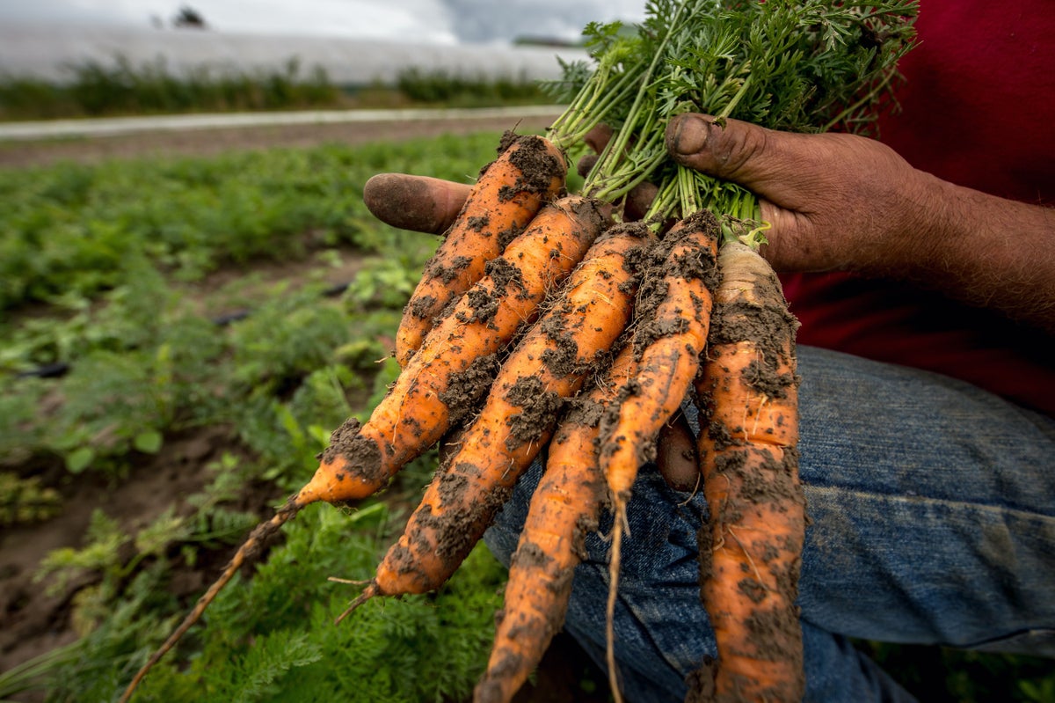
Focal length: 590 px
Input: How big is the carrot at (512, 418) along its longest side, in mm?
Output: Measured end to end, the carrot at (512, 418) is approximately 200 mm.
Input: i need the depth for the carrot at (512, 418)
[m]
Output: Along the camera's viewing axis, the carrot at (512, 418) is 0.239 m out.
